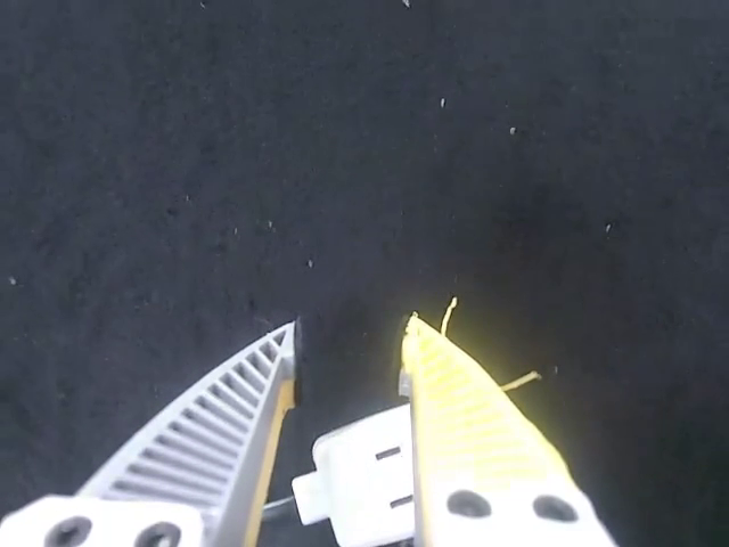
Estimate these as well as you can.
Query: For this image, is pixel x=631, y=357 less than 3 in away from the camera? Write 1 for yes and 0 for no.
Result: 0
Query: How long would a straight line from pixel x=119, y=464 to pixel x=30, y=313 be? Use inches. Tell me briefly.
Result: About 3.5 in, straight-line.
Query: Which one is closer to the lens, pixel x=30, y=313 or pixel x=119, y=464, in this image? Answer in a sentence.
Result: Pixel x=119, y=464 is closer.
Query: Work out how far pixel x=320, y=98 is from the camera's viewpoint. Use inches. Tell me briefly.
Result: 7.2 in.
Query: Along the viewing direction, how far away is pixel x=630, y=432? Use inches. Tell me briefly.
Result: 6.3 in.
